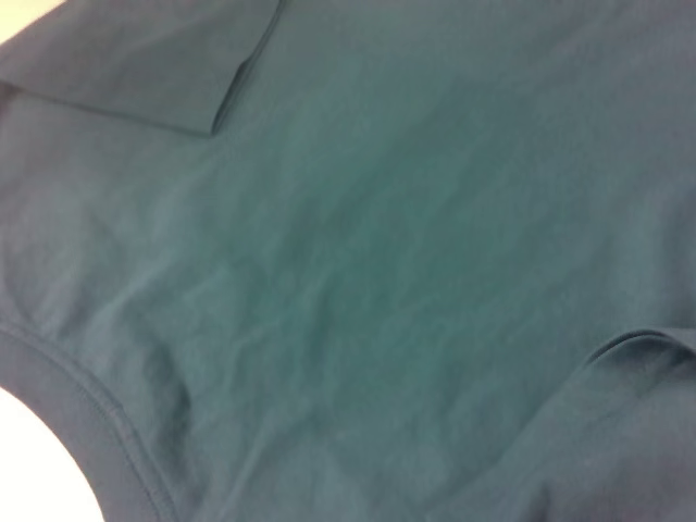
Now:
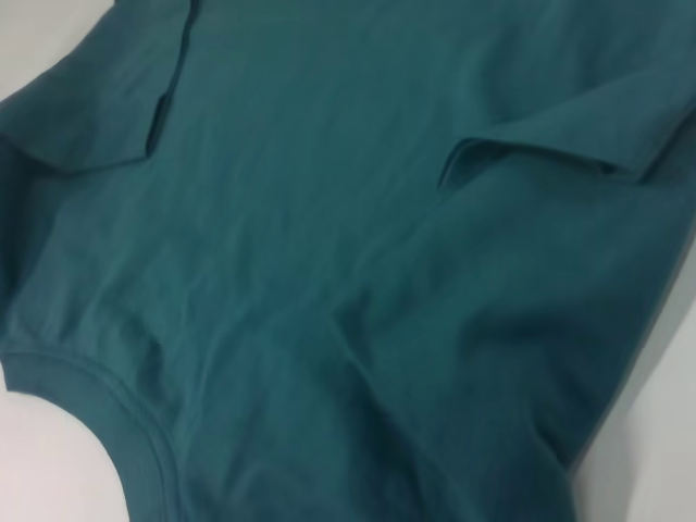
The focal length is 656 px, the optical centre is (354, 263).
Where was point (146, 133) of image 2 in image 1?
[214, 101]
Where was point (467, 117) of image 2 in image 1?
[638, 278]
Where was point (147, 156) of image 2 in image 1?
[212, 134]
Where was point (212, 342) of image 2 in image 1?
[261, 428]
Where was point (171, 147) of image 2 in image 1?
[244, 135]
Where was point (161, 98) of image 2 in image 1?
[242, 64]
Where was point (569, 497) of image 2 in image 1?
out of view
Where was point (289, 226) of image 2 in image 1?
[384, 316]
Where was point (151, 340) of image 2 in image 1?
[182, 391]
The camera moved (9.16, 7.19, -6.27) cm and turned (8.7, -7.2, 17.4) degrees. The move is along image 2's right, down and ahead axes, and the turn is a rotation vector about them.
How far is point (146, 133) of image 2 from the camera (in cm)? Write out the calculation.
In image 1: (214, 101)
Lens distortion: small
Without the rotation = (214, 101) rotated by (-8.7, 7.2, -17.4) degrees = (274, 239)
Shift in x = 274 − 146 = 128 px
Pixels from centre = 274 − 354 = -80 px
Depth = (focal length × move right − pixels from centre × move ahead) ÷ shift = (656 × 9.16 − (-80) × (-6.27)) ÷ 128 = (6008.96 − 501.6) ÷ 128 = 5507.36 ÷ 128 = 43.0 cm
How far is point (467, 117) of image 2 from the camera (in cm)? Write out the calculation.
In image 1: (638, 278)
Lens distortion: small
Without the rotation = (638, 278) rotated by (-8.7, 7.2, -17.4) degrees = (749, 276)
Shift in x = 749 − 467 = 282 px
Pixels from centre = 749 − 354 = 395 px
Depth = (focal length × move right − pixels from centre × move ahead) ÷ shift = (656 × 9.16 − 395 × (-6.27)) ÷ 282 = (6008.96 − (-2476.65)) ÷ 282 = 8485.61 ÷ 282 = 30.1 cm
